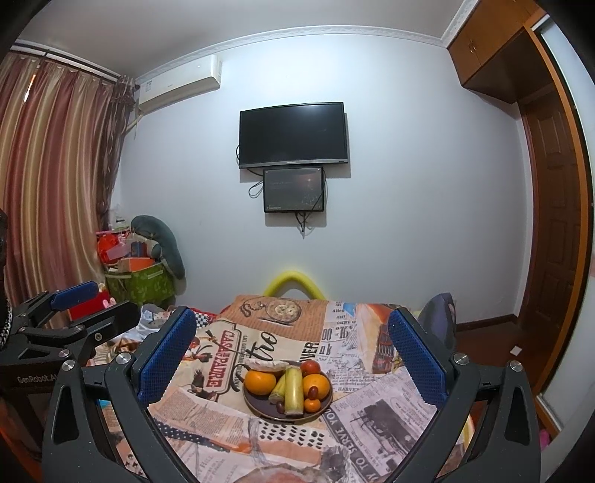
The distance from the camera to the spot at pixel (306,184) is 1402 mm.
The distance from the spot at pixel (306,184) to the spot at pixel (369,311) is 918 mm.
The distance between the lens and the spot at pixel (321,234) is 1515 mm.
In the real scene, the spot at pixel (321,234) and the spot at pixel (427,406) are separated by 1253 mm, point to point.
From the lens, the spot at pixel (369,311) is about 744 mm away.
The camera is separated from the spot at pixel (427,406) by 338 mm.
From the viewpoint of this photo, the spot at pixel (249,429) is 327 mm away.
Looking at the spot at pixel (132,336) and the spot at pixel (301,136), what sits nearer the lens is the spot at pixel (132,336).
